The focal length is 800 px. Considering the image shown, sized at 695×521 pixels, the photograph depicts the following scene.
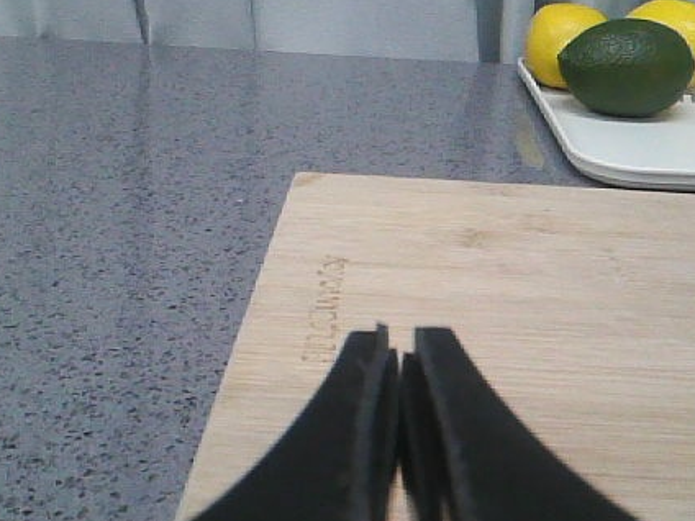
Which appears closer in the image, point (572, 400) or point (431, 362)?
point (431, 362)

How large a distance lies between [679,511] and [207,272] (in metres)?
0.20

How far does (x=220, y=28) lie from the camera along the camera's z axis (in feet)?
2.15

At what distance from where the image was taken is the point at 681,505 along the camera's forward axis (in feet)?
0.66

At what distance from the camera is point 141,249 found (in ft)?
1.12

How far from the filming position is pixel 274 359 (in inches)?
9.84

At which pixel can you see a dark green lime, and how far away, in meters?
(628, 67), 0.494 meters

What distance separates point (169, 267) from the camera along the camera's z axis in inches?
12.93

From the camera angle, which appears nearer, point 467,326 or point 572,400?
point 572,400

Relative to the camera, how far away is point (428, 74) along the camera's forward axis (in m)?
0.62

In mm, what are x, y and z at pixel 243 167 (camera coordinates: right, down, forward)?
(-55, -50, 431)

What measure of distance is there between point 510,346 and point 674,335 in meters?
0.06

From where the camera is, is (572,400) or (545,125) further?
(545,125)

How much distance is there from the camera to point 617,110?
51.4 centimetres

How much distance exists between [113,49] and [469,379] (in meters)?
0.61

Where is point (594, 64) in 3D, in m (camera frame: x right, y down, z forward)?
(0.158, -0.126, 0.501)

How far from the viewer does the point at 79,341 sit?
281mm

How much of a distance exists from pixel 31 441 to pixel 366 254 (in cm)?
13.2
